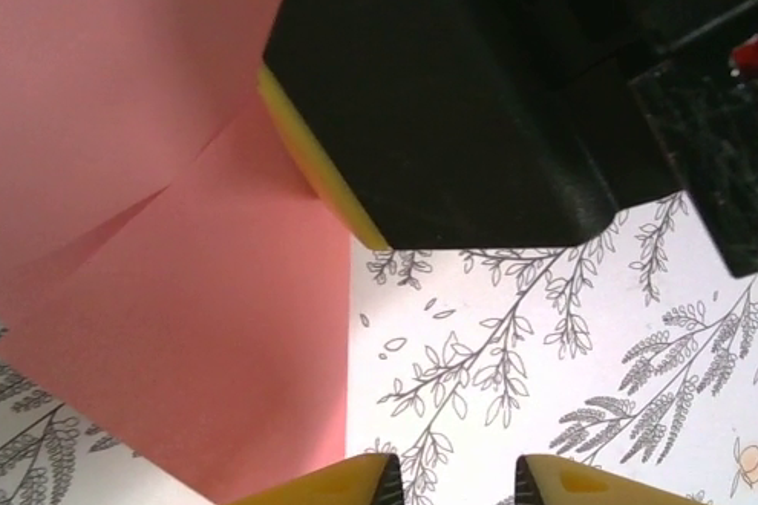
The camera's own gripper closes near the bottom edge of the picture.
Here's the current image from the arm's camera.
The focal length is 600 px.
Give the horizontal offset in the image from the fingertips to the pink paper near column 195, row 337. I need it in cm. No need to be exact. Just about 5 centimeters to the left.
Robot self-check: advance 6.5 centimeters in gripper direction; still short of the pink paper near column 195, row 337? no
